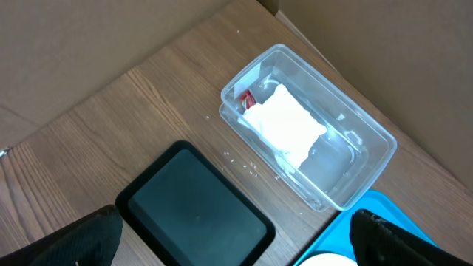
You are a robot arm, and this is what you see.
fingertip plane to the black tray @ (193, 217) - 0.288 meters
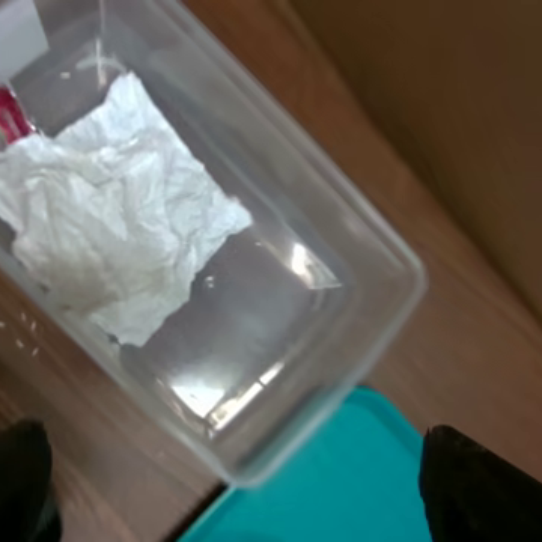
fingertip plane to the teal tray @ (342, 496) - 0.206 meters
